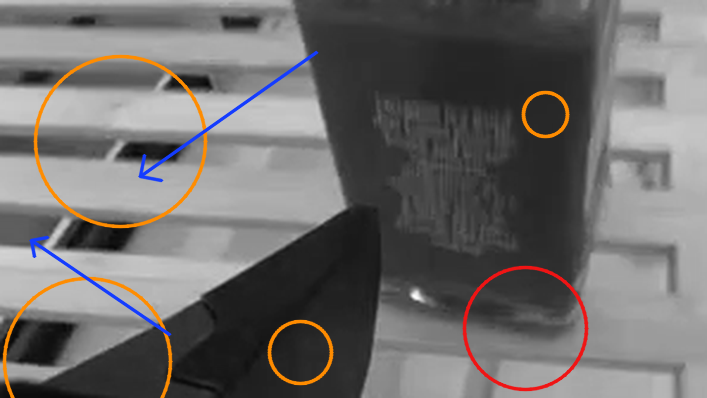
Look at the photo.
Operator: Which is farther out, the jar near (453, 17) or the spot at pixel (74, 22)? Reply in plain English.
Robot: That would be the spot at pixel (74, 22).
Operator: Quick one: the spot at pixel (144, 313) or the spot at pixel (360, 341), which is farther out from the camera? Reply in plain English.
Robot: That's the spot at pixel (144, 313).
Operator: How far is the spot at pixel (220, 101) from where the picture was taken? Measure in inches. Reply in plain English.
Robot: That's 8.6 inches.
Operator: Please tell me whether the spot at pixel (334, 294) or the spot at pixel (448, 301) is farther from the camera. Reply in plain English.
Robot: The spot at pixel (448, 301) lies farther out.
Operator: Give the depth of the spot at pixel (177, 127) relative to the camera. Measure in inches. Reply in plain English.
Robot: I'd estimate 8.4 inches.
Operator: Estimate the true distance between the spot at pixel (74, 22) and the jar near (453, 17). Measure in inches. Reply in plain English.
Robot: Just about 8.0 inches.
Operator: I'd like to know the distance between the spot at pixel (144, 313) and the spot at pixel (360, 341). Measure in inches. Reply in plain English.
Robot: Around 3.3 inches.
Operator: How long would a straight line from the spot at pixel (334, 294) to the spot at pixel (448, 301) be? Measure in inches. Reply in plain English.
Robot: About 2.9 inches, straight-line.
